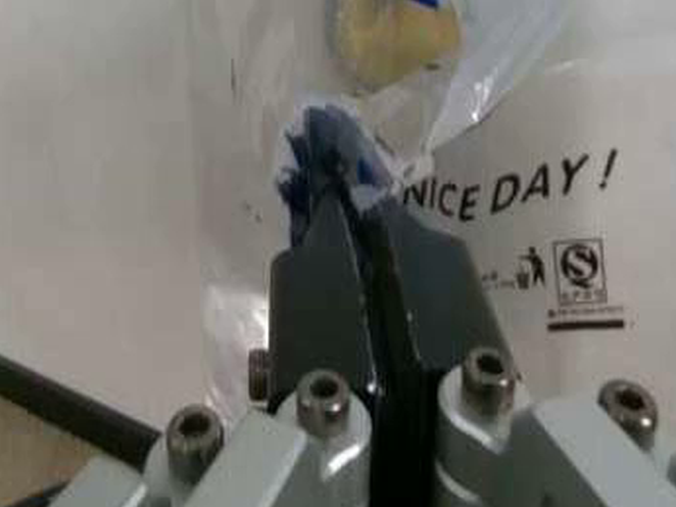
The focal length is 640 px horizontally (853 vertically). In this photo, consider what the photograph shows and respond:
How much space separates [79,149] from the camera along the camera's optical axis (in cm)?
62.6

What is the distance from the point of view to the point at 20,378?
79.7 cm

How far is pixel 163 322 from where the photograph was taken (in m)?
0.642

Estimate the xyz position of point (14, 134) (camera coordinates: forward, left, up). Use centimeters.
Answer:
(66.6, 35.7, 9.9)

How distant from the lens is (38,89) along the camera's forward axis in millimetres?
630

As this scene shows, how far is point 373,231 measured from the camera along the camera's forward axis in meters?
0.116

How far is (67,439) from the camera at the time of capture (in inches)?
30.53

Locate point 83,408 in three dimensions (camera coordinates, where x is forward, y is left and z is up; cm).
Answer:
(74.9, 30.9, -14.0)

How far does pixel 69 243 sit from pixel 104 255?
0.178 ft

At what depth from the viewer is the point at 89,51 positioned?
0.582 meters

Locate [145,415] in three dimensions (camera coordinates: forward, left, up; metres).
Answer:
(0.702, 0.217, -0.136)

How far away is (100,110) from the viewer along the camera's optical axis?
59.8 cm

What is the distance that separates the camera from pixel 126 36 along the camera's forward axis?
0.557 metres
